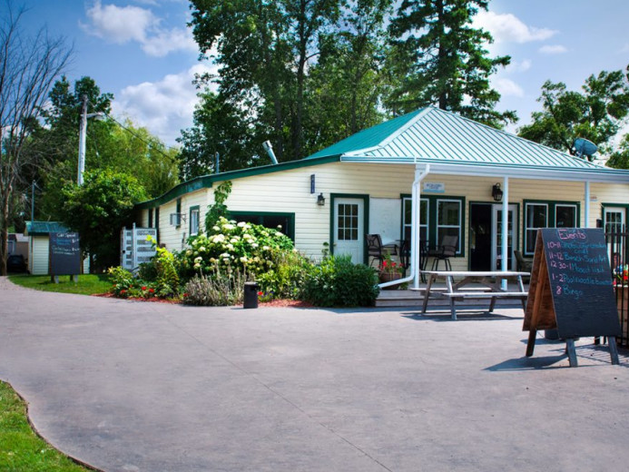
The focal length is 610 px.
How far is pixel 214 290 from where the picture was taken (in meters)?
12.5

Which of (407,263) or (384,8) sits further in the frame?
(384,8)

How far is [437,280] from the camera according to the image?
638 inches

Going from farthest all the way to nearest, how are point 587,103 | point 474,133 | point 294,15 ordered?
1. point 587,103
2. point 294,15
3. point 474,133

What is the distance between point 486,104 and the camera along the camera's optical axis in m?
32.4

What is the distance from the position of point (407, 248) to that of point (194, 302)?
5.84 meters

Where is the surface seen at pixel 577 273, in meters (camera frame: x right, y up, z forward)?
(2.96, -0.42, 6.87)

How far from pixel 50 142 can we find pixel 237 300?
21039mm

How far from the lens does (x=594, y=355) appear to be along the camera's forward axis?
7262mm

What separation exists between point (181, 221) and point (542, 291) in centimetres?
1320

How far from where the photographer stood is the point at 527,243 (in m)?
17.4

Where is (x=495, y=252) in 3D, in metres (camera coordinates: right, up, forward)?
(4.98, -0.46, 16.82)

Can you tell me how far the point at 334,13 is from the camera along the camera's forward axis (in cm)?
3246

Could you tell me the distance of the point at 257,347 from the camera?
7.62m

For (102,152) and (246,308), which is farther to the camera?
(102,152)

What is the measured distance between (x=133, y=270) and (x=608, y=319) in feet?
49.2

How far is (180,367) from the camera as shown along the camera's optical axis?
6445 millimetres

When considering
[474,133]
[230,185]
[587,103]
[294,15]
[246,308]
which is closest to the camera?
[246,308]

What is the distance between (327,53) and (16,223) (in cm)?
4150

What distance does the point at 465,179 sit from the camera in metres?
16.5

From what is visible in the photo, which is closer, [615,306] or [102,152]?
[615,306]

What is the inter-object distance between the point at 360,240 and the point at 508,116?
2081 cm

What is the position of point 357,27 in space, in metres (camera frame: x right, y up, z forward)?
(2.35, 11.47, 33.70)
